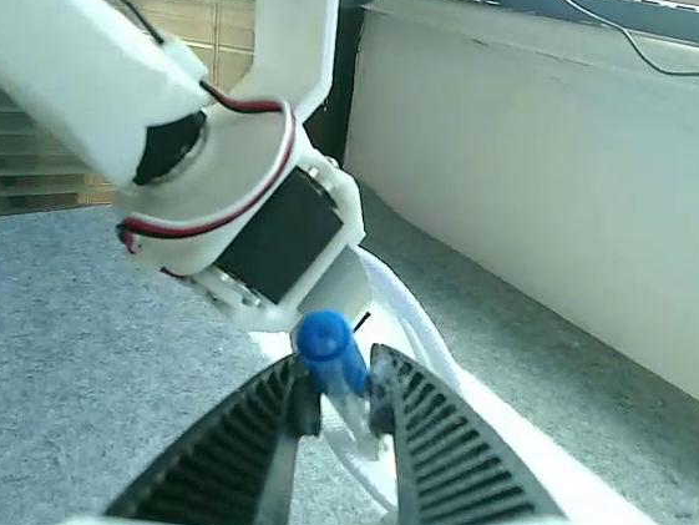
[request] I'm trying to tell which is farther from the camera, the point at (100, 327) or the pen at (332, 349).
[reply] point at (100, 327)
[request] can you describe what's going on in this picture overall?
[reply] a dark ribbed gripper is in the foreground with a small blue-capped object at its fingertips. behind it is a white robot arm with black motor parts and red and black wires, over a grey speckled surface. a pale wall runs along the right side, and bright light falls across part of the surface.
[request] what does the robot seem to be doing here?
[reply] it looks like it's gripping or handling a small blue-capped object near another robot arm.
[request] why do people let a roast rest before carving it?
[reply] resting helps the meat hold onto its juices, so less runs out when you cut it.
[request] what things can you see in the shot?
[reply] there's a dark ribbed gripper, a small object with a blue end, a white robot arm with wires, a pale cable or tube, a grey surface and a pale wall.
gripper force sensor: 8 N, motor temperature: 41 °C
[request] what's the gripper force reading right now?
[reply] 8 N
